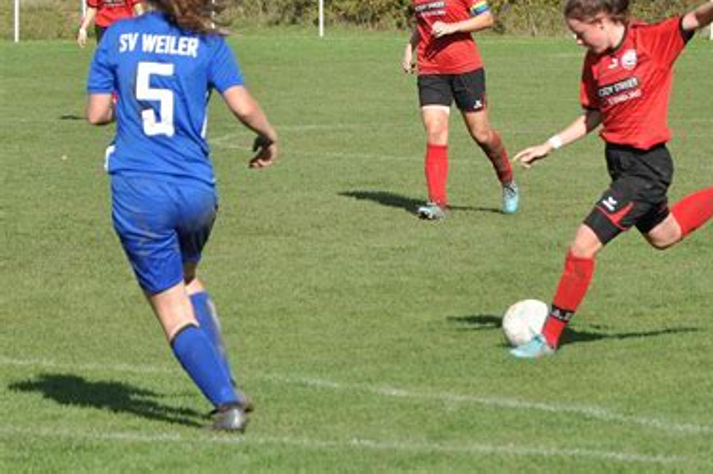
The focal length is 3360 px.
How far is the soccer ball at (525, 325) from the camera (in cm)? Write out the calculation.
Edges: (502, 318), (546, 318)
Physical size ≈ 21.0 cm
Apparent size = 546 - 502 = 44 px
Distance = focal length × physical size / apparent size = 3360 × 21.0 / 44 = 1603.6 cm
